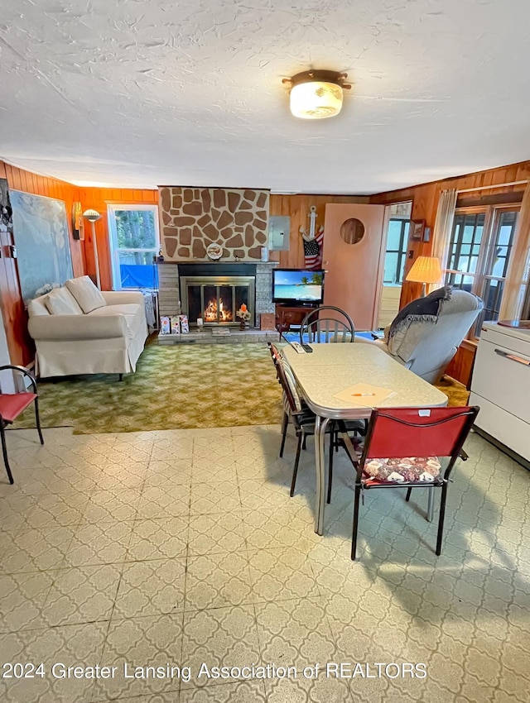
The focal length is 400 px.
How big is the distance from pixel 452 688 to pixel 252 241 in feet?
18.2

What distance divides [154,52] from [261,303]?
4.85m

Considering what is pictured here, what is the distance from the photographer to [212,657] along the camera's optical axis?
1.52 meters

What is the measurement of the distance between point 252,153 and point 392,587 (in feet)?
10.0

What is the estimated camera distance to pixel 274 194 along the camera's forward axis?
6.34 metres

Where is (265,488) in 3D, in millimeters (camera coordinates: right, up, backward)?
(3, -862, -2516)

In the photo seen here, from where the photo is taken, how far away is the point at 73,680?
1.44m

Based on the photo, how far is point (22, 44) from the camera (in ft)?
4.33

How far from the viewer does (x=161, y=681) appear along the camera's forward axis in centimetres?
144

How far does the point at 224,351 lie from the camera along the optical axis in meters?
5.41

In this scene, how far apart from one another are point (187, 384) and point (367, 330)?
3.42m

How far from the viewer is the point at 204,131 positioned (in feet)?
8.00

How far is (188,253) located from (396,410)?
4.96 metres

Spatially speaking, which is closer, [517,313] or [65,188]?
[517,313]

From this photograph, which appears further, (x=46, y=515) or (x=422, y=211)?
(x=422, y=211)

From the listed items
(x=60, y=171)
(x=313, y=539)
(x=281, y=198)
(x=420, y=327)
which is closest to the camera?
(x=313, y=539)

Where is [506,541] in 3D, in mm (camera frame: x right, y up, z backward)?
(1272, -1001, -2107)

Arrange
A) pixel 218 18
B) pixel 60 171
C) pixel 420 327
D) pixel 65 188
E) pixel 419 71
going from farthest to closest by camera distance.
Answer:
pixel 65 188 > pixel 60 171 > pixel 420 327 > pixel 419 71 > pixel 218 18

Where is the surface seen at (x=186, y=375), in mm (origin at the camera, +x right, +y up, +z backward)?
(-873, -263, -4465)

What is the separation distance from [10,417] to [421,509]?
259cm

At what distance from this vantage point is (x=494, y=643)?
158 cm

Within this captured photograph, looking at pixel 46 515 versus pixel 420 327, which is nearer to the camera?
pixel 46 515

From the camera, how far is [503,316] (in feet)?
11.4
